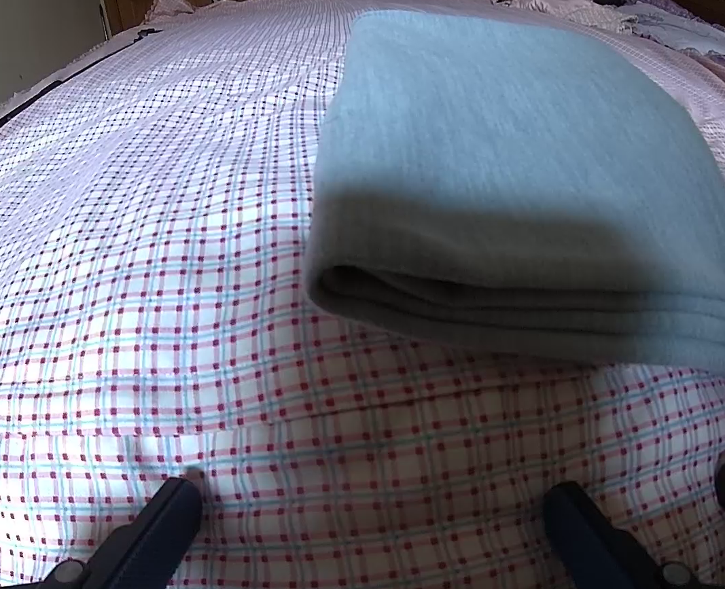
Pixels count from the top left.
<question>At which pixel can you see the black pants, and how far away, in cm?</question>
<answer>Not in this picture</answer>
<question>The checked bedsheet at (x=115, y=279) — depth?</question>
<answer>13.2 centimeters</answer>
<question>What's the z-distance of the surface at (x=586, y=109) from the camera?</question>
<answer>13.7 centimeters</answer>
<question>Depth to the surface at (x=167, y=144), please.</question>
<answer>20.1 centimeters</answer>
